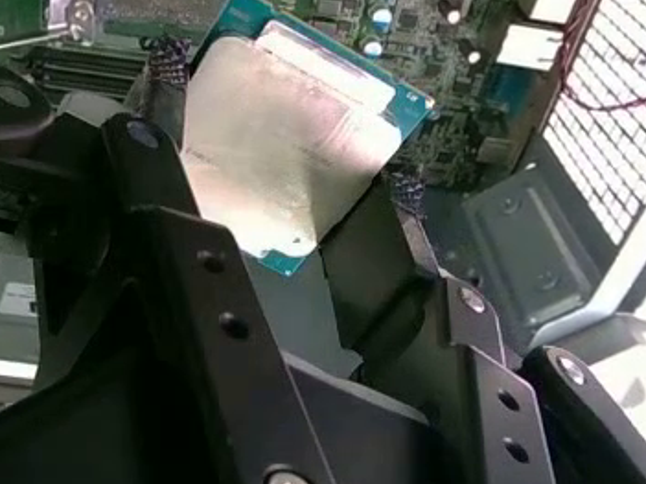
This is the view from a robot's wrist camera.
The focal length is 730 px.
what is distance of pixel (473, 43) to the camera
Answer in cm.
32.7 cm
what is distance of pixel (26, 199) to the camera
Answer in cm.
9.9 cm
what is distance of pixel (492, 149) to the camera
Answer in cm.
33.5 cm
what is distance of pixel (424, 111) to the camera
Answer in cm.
14.6 cm
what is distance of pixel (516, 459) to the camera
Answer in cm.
9.1 cm
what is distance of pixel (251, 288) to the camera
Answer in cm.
8.6 cm
